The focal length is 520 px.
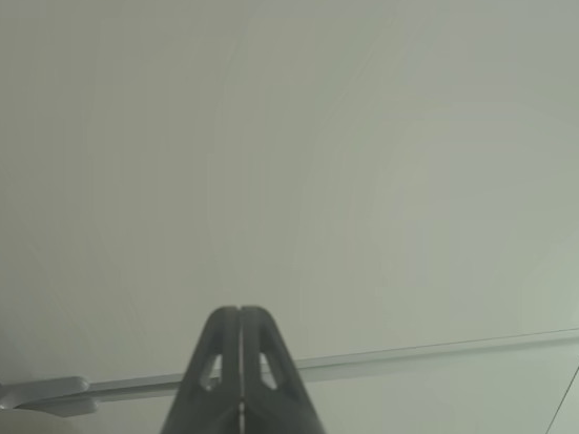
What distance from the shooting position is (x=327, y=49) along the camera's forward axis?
0.57 m

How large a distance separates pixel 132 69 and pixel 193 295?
1.212ft

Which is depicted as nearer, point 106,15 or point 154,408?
point 106,15

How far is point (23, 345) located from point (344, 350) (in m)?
0.55

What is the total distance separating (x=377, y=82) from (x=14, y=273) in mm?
573

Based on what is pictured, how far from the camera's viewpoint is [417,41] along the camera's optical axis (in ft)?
1.89

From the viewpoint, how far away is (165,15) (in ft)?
1.74

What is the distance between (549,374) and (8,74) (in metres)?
0.96

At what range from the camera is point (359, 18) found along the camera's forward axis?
553 mm

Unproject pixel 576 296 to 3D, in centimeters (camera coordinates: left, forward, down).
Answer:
(-46.4, 86.6, 13.1)

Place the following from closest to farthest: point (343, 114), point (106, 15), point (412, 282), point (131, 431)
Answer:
point (106, 15)
point (343, 114)
point (412, 282)
point (131, 431)

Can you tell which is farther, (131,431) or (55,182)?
(131,431)

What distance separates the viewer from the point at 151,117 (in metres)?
0.60

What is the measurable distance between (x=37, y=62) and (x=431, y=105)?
44.6 centimetres

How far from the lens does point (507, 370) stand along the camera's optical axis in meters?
0.92

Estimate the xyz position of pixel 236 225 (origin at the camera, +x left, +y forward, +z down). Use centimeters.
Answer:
(7.4, 71.7, 1.2)

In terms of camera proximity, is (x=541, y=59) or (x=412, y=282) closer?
(x=541, y=59)

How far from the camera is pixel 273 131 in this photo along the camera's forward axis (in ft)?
2.06

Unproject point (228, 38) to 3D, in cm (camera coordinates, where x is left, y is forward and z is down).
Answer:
(6.5, 55.2, -18.8)

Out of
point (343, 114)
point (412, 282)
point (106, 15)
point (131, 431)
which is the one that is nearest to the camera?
point (106, 15)

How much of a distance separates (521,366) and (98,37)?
2.762ft

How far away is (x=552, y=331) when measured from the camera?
903 millimetres

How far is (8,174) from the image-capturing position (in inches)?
24.69
